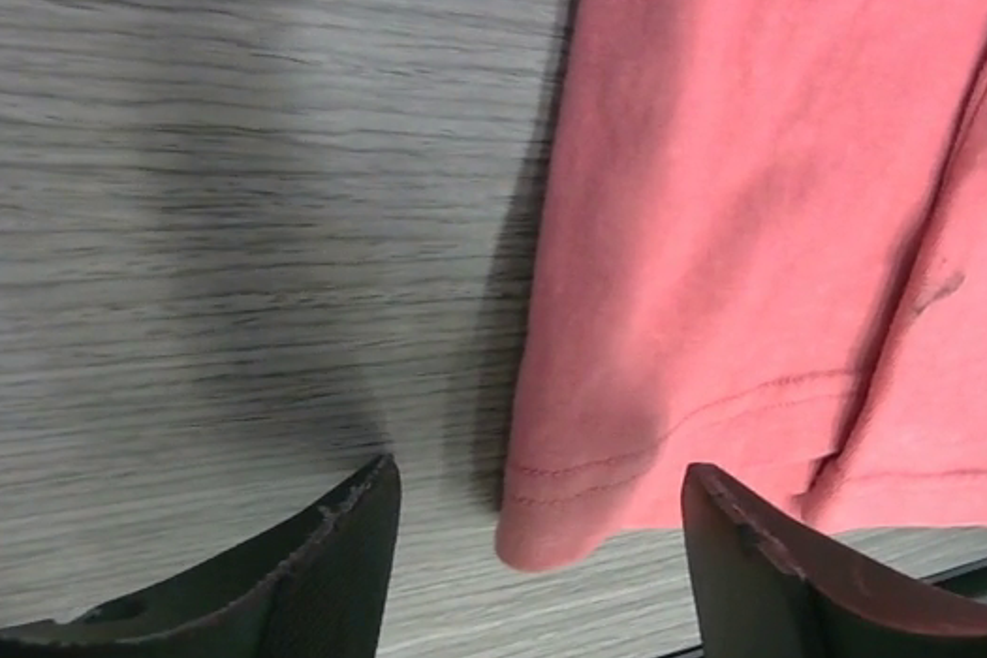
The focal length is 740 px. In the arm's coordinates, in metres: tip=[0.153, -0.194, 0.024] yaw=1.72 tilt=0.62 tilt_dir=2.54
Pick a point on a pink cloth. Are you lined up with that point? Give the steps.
Pink cloth: at (850, 264)
Where the gripper would land if lowered straight down: (529, 461)
Offset right in the picture: about 0.089 m
Offset up in the picture: about 0.031 m
Picture right, in the arm's axes = (cos(yaw), sin(yaw)) = (cos(1.72), sin(1.72)) = (-0.149, 0.989)
Picture up, in the arm's axes = (-sin(yaw), cos(yaw)) = (-0.989, -0.149)
Move = offset right * picture right + offset up * picture up = 0.089 * (-0.149, 0.989) + 0.031 * (-0.989, -0.149) = (-0.044, 0.083) m
Target = tip + move = (0.153, -0.194) + (-0.044, 0.083) = (0.109, -0.111) m
Length of the move = sqrt((-0.044)^2 + 0.083^2) = 0.094 m
Lined up (within 0.02 m)? 0.094 >= 0.02, so no
